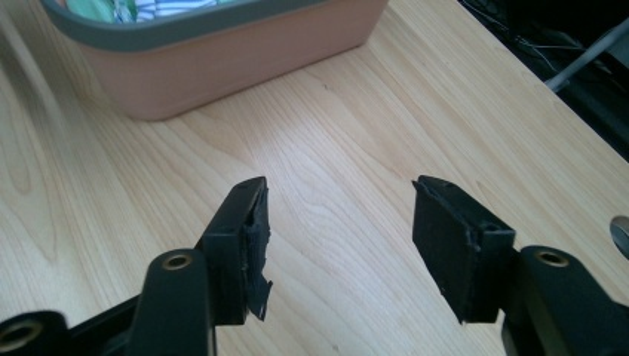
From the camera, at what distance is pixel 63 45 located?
0.823ft

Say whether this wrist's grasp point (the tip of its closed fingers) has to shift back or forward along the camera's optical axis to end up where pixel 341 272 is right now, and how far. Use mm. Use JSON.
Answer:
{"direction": "forward", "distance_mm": 108}

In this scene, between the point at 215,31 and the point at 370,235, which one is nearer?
the point at 215,31

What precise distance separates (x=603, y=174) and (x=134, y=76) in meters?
0.425

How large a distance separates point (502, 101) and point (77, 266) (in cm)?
39.2

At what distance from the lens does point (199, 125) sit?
0.807 ft

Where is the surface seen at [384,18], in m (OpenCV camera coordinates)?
(0.079, -0.177, 0.356)

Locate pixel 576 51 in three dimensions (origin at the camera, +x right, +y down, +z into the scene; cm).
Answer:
(124.9, -60.2, 152.3)

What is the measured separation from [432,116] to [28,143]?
318mm

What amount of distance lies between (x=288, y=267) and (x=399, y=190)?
109mm

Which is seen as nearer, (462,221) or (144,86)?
(462,221)

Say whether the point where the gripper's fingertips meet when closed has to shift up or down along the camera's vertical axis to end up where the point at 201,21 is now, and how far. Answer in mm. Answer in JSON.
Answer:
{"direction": "up", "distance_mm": 94}

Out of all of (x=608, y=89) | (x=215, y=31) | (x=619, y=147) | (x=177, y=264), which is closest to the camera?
(x=177, y=264)

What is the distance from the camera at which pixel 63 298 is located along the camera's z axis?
17.8cm

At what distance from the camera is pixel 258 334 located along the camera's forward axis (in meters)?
0.192

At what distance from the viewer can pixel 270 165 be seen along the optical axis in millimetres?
244

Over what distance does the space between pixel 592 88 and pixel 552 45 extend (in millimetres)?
278

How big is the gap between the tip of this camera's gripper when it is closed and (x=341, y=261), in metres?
0.123

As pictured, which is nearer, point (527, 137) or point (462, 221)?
point (462, 221)

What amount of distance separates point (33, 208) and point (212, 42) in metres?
0.150

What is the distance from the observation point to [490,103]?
0.334 meters

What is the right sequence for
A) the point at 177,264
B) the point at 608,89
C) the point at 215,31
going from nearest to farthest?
the point at 177,264
the point at 215,31
the point at 608,89

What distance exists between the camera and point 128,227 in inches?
7.94

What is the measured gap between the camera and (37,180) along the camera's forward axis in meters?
0.203

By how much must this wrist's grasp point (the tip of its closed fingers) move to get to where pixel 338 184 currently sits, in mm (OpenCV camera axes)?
(11, -1, 138)

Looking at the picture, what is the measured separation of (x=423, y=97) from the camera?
0.315m

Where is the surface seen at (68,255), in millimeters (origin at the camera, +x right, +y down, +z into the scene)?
(-144, 46, 188)
